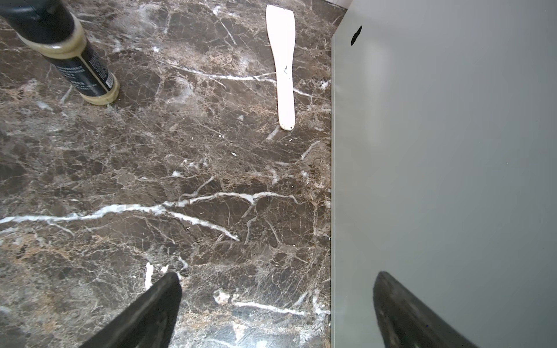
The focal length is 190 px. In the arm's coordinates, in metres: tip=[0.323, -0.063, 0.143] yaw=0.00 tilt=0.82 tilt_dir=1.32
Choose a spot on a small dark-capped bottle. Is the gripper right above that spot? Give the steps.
Small dark-capped bottle: at (49, 29)
Going straight down, the gripper lands at: (243, 262)
Gap right in the image: about -0.159 m
Gap up in the image: about 0.159 m
Image right, in the arm's axes = (cos(yaw), sin(yaw)) = (cos(0.00), sin(0.00)) = (1.000, 0.000)
Image up, in the arm's axes = (-sin(yaw), cos(yaw)) = (0.000, 1.000)
Move = gap right * image right + gap up * image up = -0.159 * (1.000, 0.000) + 0.159 * (0.000, 1.000) = (-0.159, 0.159) m
New position = tip + move = (0.323, -0.063) + (-0.159, 0.159) = (0.164, 0.096) m
Length of the move = sqrt((-0.159)^2 + 0.159^2) = 0.225 m
Lined up (within 0.02 m)? 0.225 >= 0.02, so no
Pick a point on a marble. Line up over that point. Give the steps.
Marble: at (171, 178)
Going straight down, the gripper lands at: (243, 262)
Gap right in the image: about -0.086 m
Gap up in the image: about 0.086 m
Image right, in the arm's axes = (cos(yaw), sin(yaw)) = (cos(0.00), sin(0.00)) = (1.000, 0.000)
Image up, in the arm's axes = (-sin(yaw), cos(yaw)) = (0.000, 1.000)
Move = gap right * image right + gap up * image up = -0.086 * (1.000, 0.000) + 0.086 * (0.000, 1.000) = (-0.086, 0.086) m
New position = tip + move = (0.323, -0.063) + (-0.086, 0.086) = (0.237, 0.023) m
Length of the move = sqrt((-0.086)^2 + 0.086^2) = 0.122 m
Lined up already (within 0.02 m)? 0.122 >= 0.02, so no
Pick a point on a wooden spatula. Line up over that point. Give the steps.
Wooden spatula: at (281, 27)
Going straight down, the gripper lands at: (243, 262)
Gap right in the image: about 0.045 m
Gap up in the image: about 0.336 m
Image right, in the arm's axes = (cos(yaw), sin(yaw)) = (cos(0.00), sin(0.00)) = (1.000, 0.000)
Image up, in the arm's axes = (-sin(yaw), cos(yaw)) = (0.000, 1.000)
Move = gap right * image right + gap up * image up = 0.045 * (1.000, 0.000) + 0.336 * (0.000, 1.000) = (0.045, 0.336) m
New position = tip + move = (0.323, -0.063) + (0.045, 0.336) = (0.368, 0.273) m
Length of the move = sqrt(0.045^2 + 0.336^2) = 0.339 m
Lined up already (within 0.02 m)? 0.339 >= 0.02, so no
